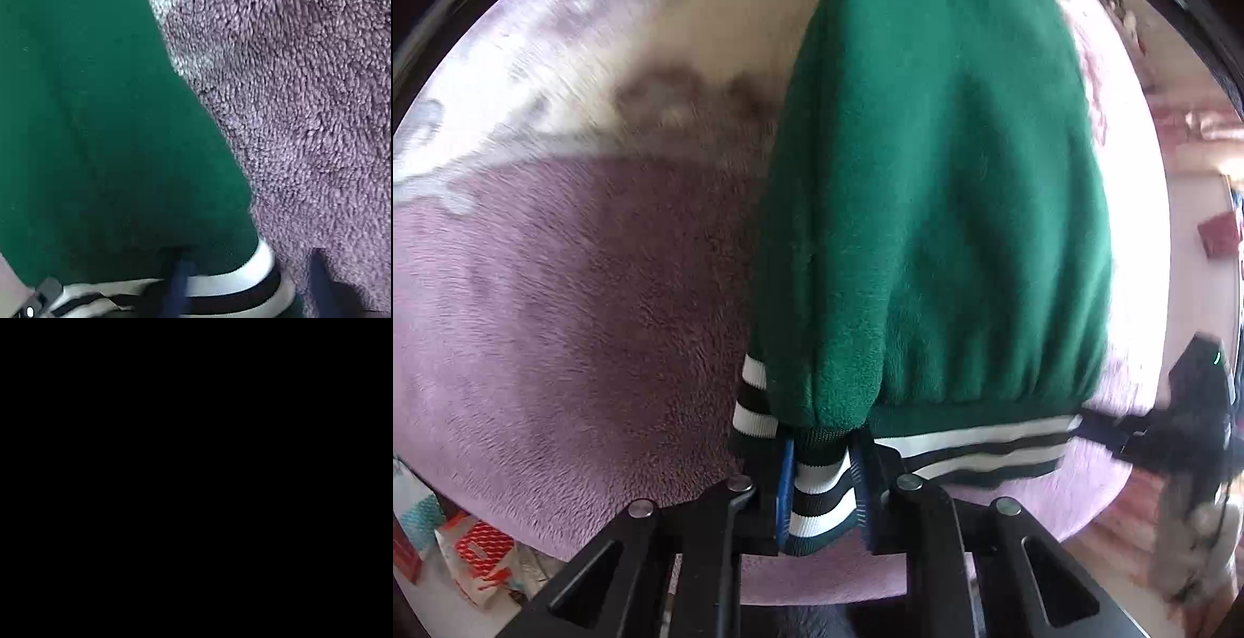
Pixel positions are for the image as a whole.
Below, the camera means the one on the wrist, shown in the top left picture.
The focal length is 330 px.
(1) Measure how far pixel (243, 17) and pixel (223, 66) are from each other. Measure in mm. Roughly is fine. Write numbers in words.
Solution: Twenty-one millimetres
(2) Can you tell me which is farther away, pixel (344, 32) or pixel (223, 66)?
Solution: Pixel (223, 66)
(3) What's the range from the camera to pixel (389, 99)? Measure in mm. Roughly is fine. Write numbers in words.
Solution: Ninety-four millimetres
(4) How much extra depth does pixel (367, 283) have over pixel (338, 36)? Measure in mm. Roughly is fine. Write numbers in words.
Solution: Thirty-six millimetres
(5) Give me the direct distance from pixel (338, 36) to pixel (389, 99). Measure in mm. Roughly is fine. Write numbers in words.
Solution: Twenty-seven millimetres
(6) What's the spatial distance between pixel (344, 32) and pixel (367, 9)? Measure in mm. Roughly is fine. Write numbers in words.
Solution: Eleven millimetres
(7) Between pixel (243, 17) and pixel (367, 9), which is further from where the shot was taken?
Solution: Pixel (243, 17)
